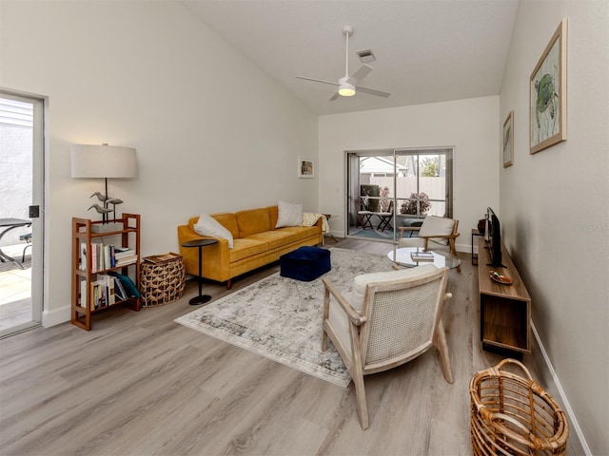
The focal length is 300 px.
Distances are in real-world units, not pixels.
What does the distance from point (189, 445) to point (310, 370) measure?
2.94 ft

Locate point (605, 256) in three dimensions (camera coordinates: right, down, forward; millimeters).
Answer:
(1261, 122, 1267)

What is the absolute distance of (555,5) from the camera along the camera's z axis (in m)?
1.99

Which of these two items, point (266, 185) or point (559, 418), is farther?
point (266, 185)

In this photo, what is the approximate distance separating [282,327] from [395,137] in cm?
525

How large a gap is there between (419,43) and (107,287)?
498 cm

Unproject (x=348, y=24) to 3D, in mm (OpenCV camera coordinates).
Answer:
(583, -2688, 3984)

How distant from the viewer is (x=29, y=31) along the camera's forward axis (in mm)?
2654

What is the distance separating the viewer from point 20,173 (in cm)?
282

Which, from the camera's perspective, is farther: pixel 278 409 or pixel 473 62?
pixel 473 62

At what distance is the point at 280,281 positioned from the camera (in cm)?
413

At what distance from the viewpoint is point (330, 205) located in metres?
7.66

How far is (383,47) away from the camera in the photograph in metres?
4.40

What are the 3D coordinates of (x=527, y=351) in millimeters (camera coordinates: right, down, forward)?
(1619, 894, 2195)

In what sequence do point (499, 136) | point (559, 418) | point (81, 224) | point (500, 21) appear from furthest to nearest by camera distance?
point (499, 136)
point (500, 21)
point (81, 224)
point (559, 418)

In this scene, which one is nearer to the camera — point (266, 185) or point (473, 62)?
point (473, 62)

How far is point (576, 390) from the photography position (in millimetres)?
1567

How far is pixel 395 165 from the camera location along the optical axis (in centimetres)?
676

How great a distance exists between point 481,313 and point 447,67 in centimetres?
417

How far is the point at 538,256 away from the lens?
2416mm

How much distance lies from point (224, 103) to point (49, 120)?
251 centimetres

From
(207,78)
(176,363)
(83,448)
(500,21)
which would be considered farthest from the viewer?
(207,78)

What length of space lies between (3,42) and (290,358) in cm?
351
